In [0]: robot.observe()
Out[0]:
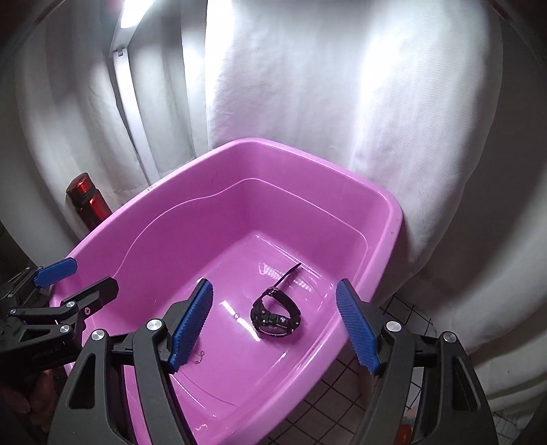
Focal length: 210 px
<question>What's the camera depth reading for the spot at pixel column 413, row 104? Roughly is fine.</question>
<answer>124 mm</answer>
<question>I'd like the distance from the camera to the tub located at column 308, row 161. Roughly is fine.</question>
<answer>254 mm</answer>
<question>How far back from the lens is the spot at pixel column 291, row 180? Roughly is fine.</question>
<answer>289 mm</answer>
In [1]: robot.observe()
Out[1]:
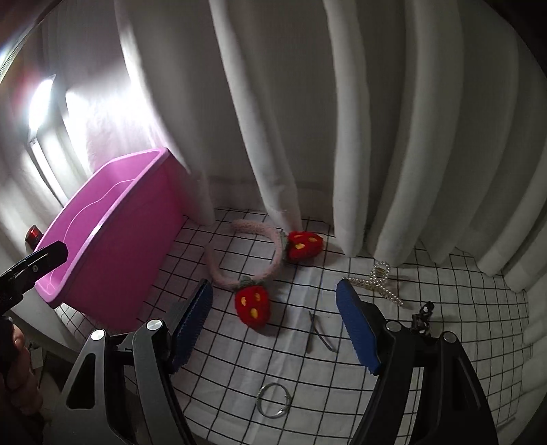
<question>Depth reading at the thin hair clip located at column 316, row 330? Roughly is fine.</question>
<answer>289 mm</answer>
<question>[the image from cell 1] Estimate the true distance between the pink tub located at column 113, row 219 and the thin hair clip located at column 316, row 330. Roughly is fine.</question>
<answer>341 mm</answer>
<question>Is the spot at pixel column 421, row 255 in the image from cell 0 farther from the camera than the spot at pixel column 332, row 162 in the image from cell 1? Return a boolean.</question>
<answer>false</answer>
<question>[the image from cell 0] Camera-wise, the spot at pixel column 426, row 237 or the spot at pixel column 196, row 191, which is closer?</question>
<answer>the spot at pixel column 426, row 237</answer>
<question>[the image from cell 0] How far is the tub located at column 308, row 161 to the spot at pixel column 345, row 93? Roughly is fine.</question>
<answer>106 mm</answer>
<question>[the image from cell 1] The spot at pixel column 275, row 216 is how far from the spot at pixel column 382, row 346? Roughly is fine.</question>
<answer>339 mm</answer>
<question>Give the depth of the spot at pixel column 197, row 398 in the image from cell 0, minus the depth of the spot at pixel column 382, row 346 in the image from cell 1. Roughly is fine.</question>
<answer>154 mm</answer>
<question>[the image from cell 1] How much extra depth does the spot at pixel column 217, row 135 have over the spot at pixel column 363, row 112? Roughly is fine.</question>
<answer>177 mm</answer>
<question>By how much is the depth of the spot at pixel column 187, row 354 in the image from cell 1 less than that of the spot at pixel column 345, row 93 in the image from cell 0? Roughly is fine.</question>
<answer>145 mm</answer>
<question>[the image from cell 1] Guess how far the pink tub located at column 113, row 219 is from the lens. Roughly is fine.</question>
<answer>237 mm</answer>
